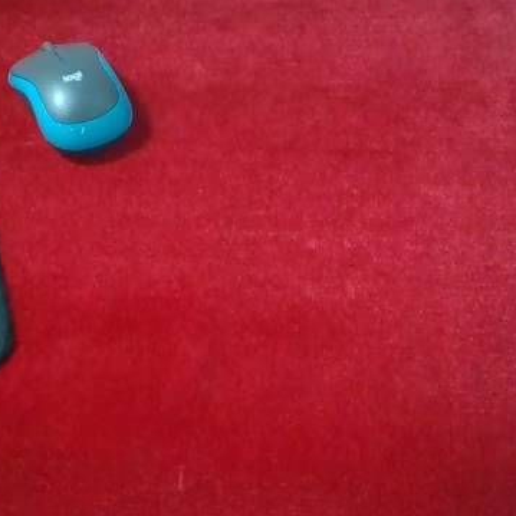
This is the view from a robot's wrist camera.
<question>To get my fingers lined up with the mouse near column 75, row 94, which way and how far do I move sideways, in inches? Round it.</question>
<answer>Around 2 in to the left.</answer>
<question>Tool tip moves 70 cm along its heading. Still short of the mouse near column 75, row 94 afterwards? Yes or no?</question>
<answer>no</answer>
